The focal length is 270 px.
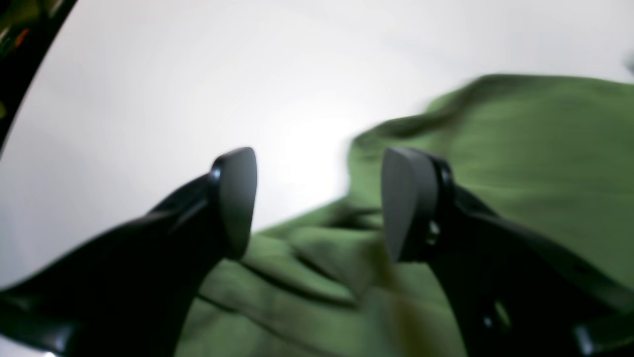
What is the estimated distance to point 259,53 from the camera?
0.277 m

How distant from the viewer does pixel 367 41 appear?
0.872 ft

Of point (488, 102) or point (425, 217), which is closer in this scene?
point (425, 217)

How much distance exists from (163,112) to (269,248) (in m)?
0.177

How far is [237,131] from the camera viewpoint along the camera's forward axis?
9.49 inches

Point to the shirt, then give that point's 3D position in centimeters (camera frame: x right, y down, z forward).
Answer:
(520, 163), at (14.7, -1.3, 19.8)

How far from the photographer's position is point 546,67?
8.98 inches

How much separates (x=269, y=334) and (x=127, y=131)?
227 mm

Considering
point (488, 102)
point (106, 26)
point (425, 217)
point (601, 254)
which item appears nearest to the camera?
point (425, 217)

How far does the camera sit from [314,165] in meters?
0.217

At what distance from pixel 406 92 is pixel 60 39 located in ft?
1.346

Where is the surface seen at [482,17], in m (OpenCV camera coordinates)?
(0.158, -0.161, 0.262)

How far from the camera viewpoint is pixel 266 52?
0.276 metres

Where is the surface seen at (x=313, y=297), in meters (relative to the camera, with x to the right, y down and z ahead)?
(-0.006, 0.077, 0.179)

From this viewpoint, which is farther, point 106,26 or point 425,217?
point 106,26

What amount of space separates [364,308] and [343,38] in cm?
24.7

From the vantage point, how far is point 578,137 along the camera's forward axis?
0.656 ft

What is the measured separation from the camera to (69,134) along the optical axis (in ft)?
0.865
